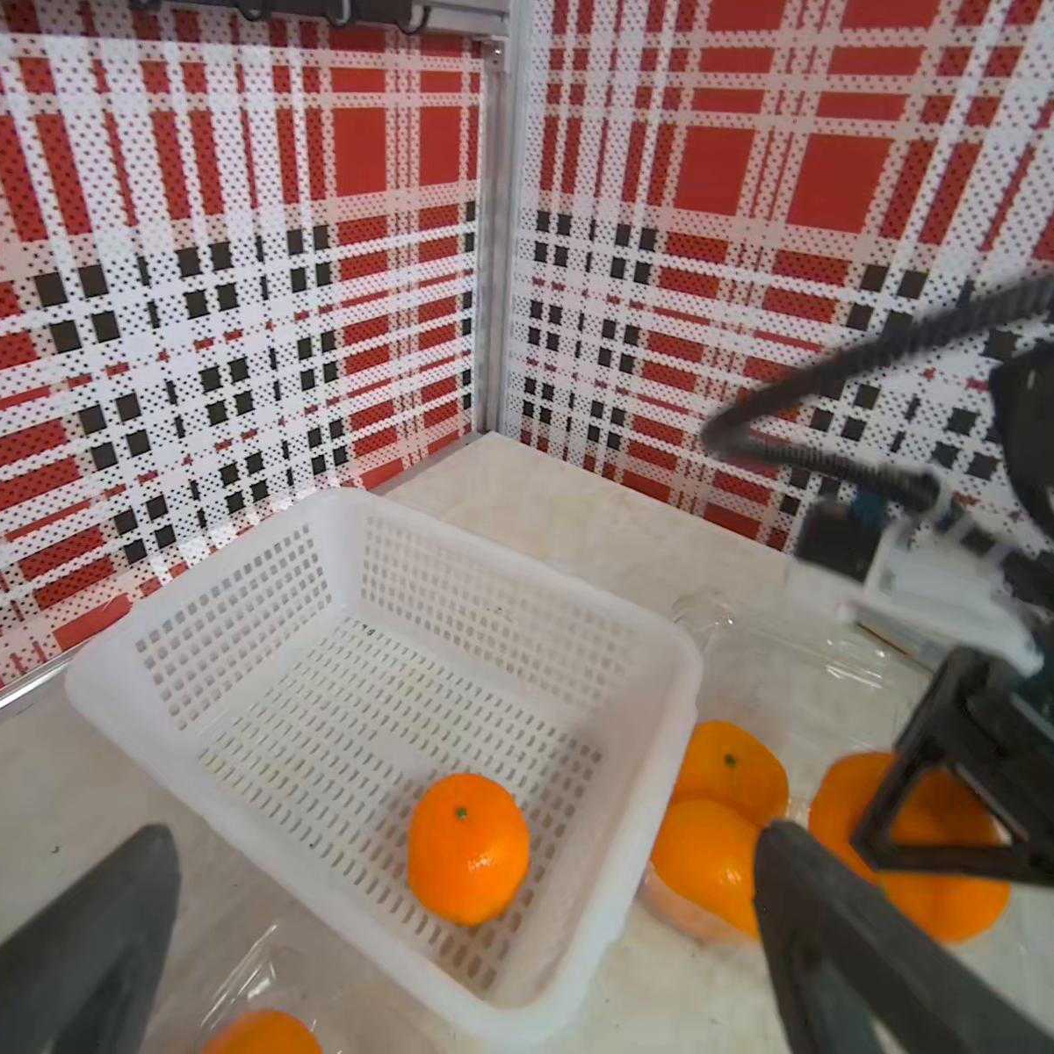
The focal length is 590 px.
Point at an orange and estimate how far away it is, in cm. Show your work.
Pixel: (469, 836)
Edges: (408, 850), (529, 850)
Size in the image = 529 − 408 = 121 px
True size ≈ 7.0 cm
Depth = focal length × true size / size in the image = 590 × 7.0 / 121 = 34.1 cm
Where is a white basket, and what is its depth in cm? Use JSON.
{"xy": [364, 656], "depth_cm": 51.6}
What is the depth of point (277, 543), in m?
0.493
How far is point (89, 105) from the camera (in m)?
0.409
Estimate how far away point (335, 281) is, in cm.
62.9
